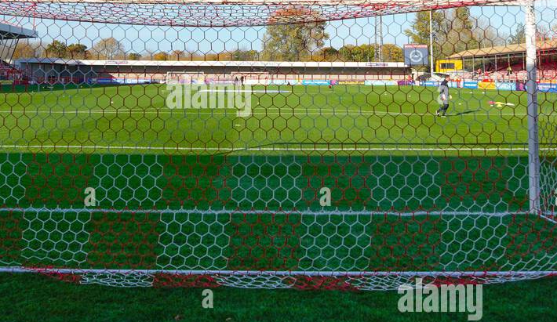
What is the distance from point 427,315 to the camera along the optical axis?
311cm

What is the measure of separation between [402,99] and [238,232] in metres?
9.37

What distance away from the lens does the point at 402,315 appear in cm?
309

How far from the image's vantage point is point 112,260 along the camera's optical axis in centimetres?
375

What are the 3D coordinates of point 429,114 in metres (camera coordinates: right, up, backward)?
(4.51, 1.43, -16.74)

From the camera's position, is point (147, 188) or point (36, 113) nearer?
point (147, 188)

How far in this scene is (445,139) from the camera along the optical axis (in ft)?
39.9

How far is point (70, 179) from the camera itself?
6.55 metres

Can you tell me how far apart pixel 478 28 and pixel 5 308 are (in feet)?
13.5

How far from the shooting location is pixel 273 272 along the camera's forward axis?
3.64 m

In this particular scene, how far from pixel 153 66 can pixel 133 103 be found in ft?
39.0

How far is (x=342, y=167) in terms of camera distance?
7.85 metres

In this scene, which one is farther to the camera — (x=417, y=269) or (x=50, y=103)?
(x=50, y=103)

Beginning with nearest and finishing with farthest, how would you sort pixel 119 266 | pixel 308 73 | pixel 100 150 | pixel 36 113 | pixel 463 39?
pixel 119 266
pixel 463 39
pixel 308 73
pixel 100 150
pixel 36 113

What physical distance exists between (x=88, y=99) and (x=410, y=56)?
34.3ft

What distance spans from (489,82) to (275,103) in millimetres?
15311

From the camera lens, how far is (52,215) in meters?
4.82

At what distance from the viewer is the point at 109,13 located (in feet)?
14.1

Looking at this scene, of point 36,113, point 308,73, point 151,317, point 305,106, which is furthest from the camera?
point 305,106

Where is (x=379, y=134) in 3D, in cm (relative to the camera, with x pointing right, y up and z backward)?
(223, 62, -1234)

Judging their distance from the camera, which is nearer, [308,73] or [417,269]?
[417,269]

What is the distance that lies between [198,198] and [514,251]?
2.99 meters

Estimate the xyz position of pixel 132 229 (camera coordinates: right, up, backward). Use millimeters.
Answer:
(-1271, -596, -4520)
